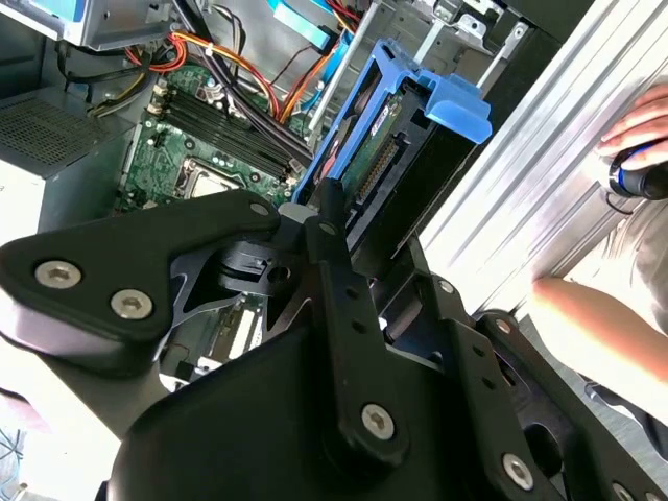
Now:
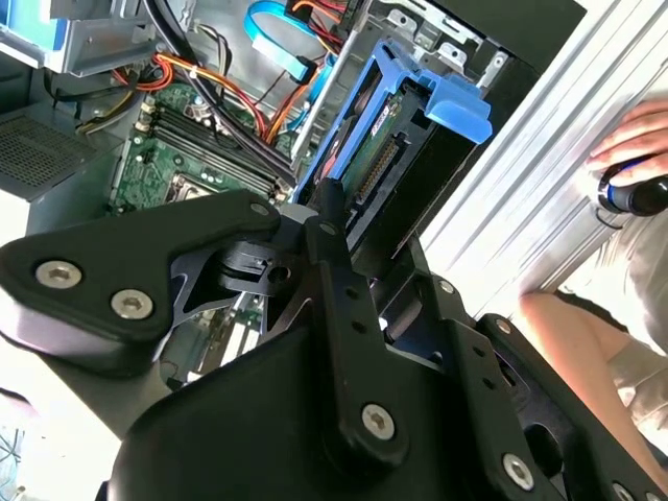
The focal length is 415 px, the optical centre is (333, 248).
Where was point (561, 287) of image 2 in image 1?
[568, 275]
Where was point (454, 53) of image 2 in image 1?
[474, 25]
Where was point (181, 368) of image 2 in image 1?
[192, 353]
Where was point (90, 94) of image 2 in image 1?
[102, 76]
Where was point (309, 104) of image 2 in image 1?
[323, 84]
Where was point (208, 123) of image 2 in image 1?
[220, 106]
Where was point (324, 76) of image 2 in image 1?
[339, 55]
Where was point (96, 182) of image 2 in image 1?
[106, 167]
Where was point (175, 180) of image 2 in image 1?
[186, 164]
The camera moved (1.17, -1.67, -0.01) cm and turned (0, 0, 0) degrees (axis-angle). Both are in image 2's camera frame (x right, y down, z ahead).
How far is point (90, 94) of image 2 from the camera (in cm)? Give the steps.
Same point in image 1: (102, 76)
Lens distortion: small
With the camera's turn undone = (102, 76) rotated by (0, 0, 0) degrees = (102, 76)
Shift in y = 76 - 94 = -18 px
Pixels from centre = 76 - 248 = -172 px
Depth = (focal length × move down - pixels from centre × move ahead) / shift = (415 × (-1.67) - (-172) × (-0.01)) / (-18) = (-693.05 - 1.72) / (-18) = -694.77 / (-18) = 38.6 cm
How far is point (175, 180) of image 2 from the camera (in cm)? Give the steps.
Same point in image 1: (186, 164)
Lens distortion: small
With the camera's turn undone = (186, 164) rotated by (0, 0, 0) degrees = (186, 164)
Shift in y = 164 - 180 = -16 px
Pixels from centre = 164 - 248 = -84 px
Depth = (focal length × move down - pixels from centre × move ahead) / shift = (415 × (-1.67) - (-84) × (-0.01)) / (-16) = (-693.05 - 0.84) / (-16) = -693.89 / (-16) = 43.4 cm
